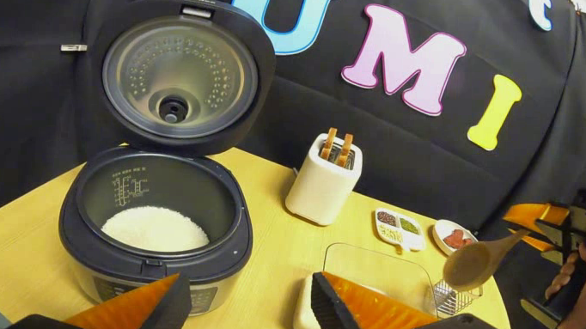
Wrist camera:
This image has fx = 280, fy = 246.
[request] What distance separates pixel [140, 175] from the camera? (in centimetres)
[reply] Around 37.2 centimetres
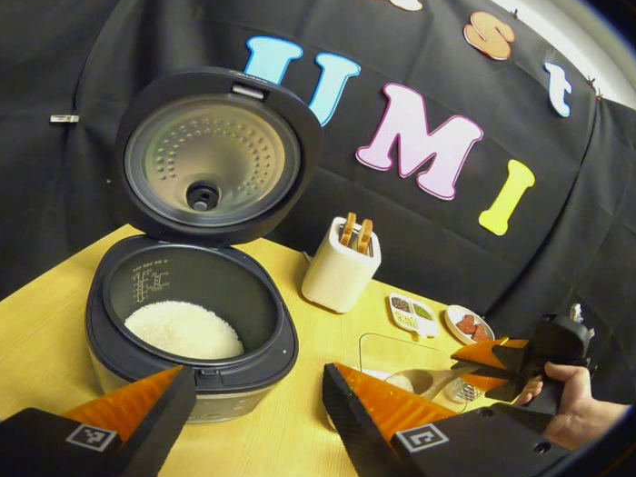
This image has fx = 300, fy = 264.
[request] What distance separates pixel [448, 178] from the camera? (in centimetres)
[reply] Around 84.7 centimetres
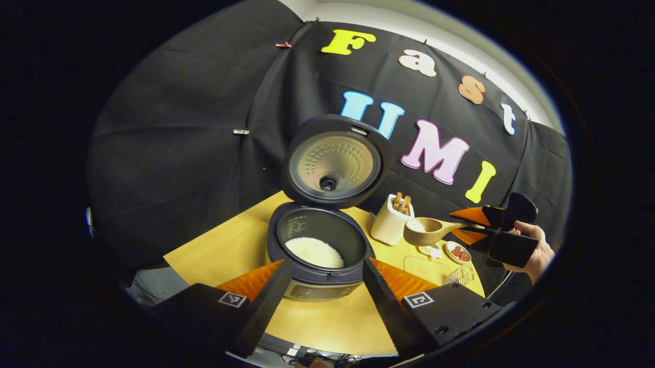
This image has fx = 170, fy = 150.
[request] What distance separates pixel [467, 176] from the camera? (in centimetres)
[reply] Around 70.6 centimetres
